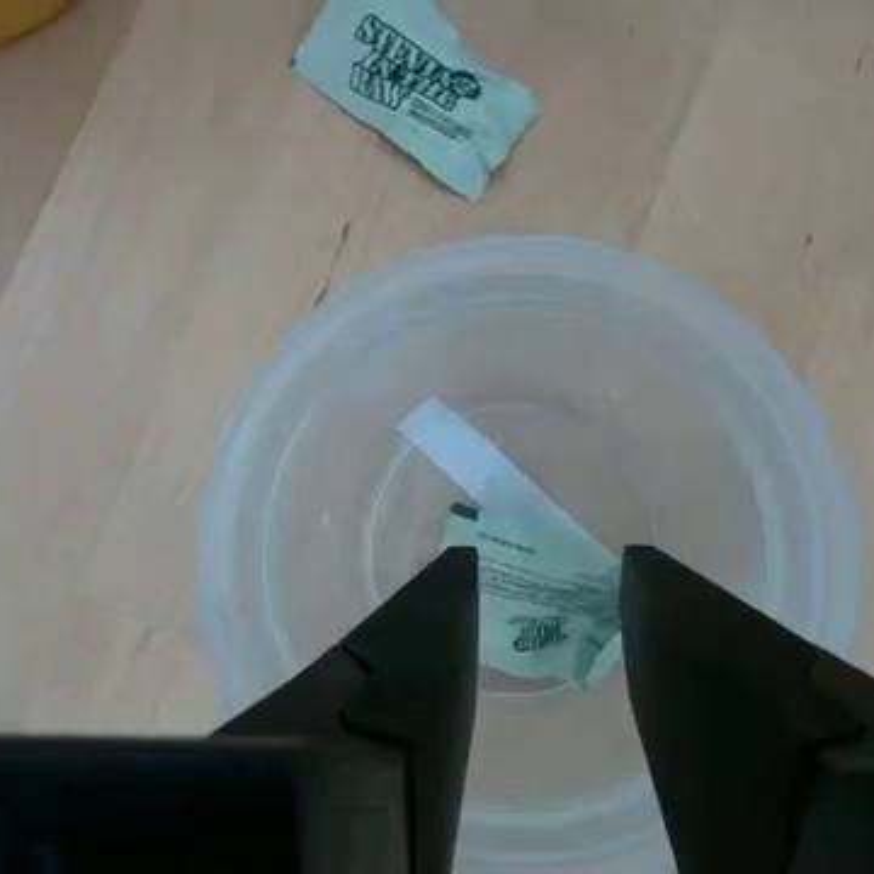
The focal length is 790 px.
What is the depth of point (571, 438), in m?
0.181
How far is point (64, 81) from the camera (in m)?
0.198
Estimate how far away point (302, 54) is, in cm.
19.5
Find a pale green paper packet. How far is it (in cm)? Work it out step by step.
Position in the image: (547, 598)
Edge pixels: (497, 668), (553, 541)
Size in the image = √((553 - 497)² + (668 - 541)²) = 139 px
Actual size ≈ 3.0 cm
Distance = focal length · actual size / size in the image = 790 · 3.0 / 139 = 17.1 cm
